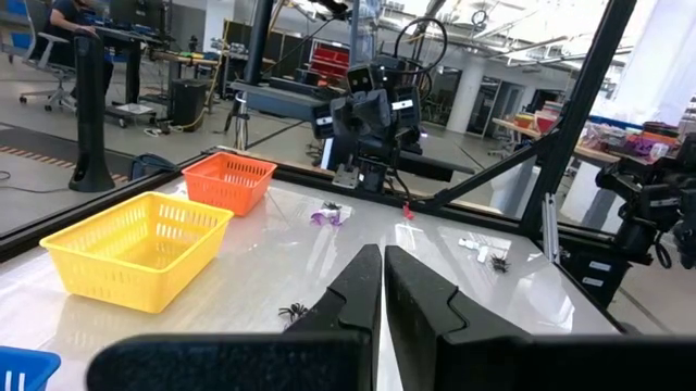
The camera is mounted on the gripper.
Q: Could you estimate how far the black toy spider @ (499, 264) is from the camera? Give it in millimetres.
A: 581 mm.
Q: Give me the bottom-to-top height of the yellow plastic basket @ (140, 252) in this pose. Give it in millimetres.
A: 55 mm.
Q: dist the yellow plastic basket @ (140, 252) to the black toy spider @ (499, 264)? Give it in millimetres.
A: 522 mm.
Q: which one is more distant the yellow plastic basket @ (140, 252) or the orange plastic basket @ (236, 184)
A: The orange plastic basket.
